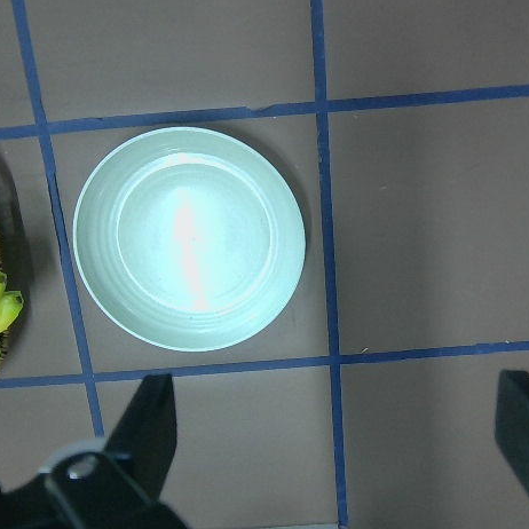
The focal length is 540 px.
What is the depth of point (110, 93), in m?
0.448
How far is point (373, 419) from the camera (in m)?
0.537
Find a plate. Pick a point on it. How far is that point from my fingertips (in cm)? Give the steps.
Where the fingertips would meet: at (335, 382), depth ~ 15.9 cm
Plate: at (189, 231), depth ~ 47.4 cm
Forward = object depth - fingertip depth = 47.4 - 15.9 = 31.5 cm
Right of the fingertips ~ -10.6 cm
Down from the fingertips ~ -5.7 cm
Straight-line distance = sqrt(forward**2 + right**2 + down**2) = sqrt(31.5**2 + (-10.6)**2 + (-5.7)**2) = 33.7 cm
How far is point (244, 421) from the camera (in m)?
0.534
